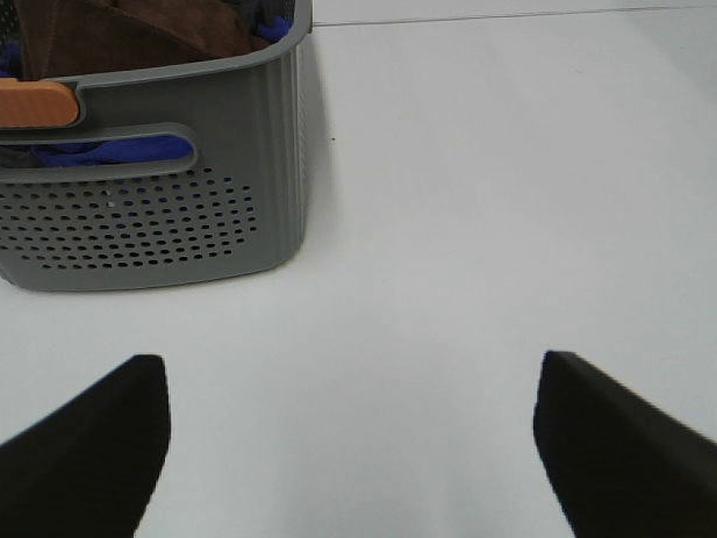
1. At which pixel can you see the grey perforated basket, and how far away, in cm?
<157, 210>, 36.2 cm
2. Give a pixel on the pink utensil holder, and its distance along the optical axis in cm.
I can't see the pink utensil holder here.
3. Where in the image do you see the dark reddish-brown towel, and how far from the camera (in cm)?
<134, 24>, 42.1 cm
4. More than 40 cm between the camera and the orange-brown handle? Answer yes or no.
no
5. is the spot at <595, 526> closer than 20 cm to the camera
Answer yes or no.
yes
